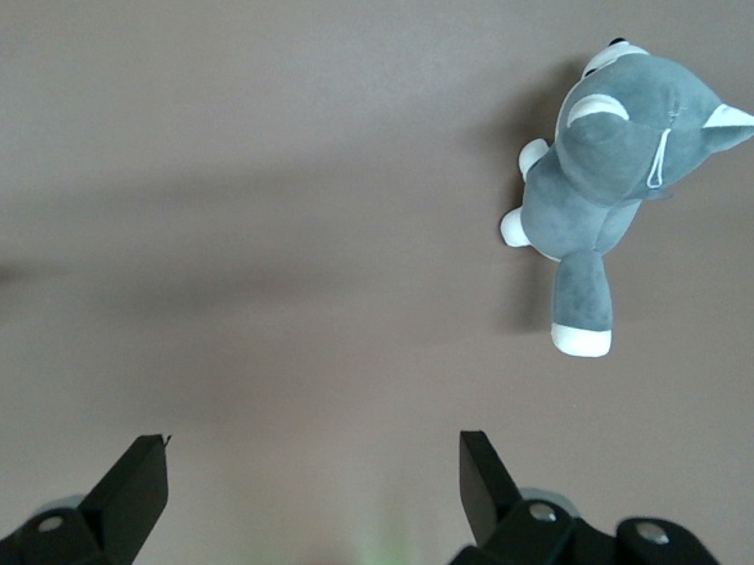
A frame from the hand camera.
Q: to reach the cat plush the gripper should move how much each direction in its frame
Use a full sentence.
A: The arm brings its fingertips to the cat plush by translating the gripper 9.0 inches to the right, 5.3 inches up and 8.3 inches forward.
